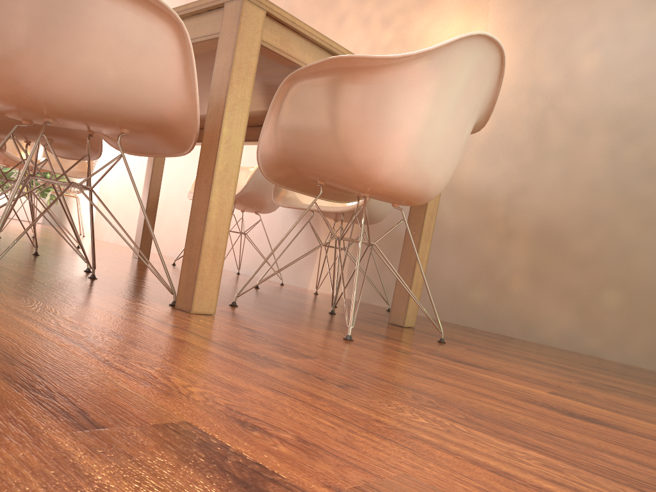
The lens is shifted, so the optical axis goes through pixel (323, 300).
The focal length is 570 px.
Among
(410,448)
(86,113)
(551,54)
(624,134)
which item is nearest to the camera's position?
(410,448)

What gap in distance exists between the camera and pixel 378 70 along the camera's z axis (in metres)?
1.46

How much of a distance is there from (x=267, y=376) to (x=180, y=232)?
3886mm

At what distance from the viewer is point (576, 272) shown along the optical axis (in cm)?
247

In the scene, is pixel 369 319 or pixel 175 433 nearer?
pixel 175 433

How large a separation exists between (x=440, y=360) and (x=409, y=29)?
7.96 ft

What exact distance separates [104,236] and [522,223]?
4.11 metres

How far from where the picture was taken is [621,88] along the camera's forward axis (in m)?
2.40

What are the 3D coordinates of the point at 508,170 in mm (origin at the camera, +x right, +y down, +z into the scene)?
(888, -624, 2711)

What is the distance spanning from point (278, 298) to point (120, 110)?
1.15 meters

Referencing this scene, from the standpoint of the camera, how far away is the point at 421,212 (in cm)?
211

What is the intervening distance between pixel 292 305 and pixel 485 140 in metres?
1.37

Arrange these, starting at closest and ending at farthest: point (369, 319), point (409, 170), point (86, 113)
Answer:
1. point (86, 113)
2. point (409, 170)
3. point (369, 319)

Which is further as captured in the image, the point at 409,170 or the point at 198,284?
the point at 409,170

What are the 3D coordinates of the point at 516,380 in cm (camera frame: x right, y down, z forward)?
(45, 18, 131)

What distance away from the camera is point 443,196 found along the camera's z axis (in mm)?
2943

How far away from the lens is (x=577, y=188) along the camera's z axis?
8.17 ft

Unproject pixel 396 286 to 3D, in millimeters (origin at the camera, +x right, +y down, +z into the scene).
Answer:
(277, -57, 2164)

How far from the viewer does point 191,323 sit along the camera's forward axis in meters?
1.27

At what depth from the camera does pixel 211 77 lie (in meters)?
2.10

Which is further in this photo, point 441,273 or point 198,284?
point 441,273

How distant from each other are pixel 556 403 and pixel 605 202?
1.63 m

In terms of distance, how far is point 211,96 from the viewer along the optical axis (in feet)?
4.70
